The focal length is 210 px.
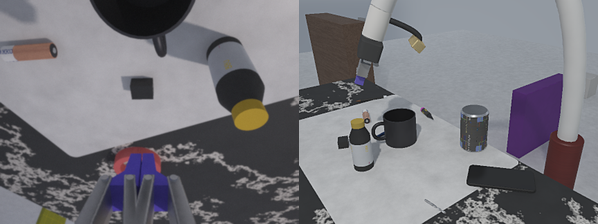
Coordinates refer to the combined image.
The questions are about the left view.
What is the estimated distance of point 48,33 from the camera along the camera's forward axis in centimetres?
28.1

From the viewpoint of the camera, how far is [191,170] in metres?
0.509

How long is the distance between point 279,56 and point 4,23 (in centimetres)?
36.5

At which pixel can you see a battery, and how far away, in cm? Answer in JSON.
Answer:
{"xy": [29, 52], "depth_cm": 28.0}

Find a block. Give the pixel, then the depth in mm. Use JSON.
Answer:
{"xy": [142, 88], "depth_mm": 313}

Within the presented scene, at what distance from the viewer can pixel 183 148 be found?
44.7cm

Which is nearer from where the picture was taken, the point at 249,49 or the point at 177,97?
the point at 249,49

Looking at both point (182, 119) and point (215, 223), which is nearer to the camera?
point (182, 119)

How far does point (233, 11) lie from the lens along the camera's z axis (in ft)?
0.824

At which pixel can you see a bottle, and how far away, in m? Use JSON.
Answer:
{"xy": [237, 83], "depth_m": 0.210}

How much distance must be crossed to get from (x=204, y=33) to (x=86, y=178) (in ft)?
1.512

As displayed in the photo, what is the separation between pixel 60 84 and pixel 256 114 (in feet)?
0.938

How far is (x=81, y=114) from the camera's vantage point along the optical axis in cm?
38.7

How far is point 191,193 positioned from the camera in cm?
59.0

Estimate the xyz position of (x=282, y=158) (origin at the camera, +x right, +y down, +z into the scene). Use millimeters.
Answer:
(285, 100, 455)

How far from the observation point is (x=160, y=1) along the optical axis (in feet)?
0.797

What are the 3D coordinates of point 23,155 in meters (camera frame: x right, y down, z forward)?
(-0.296, 0.103, 0.497)

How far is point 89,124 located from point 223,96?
270mm

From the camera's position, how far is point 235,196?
0.592m

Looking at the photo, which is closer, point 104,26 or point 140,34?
point 140,34
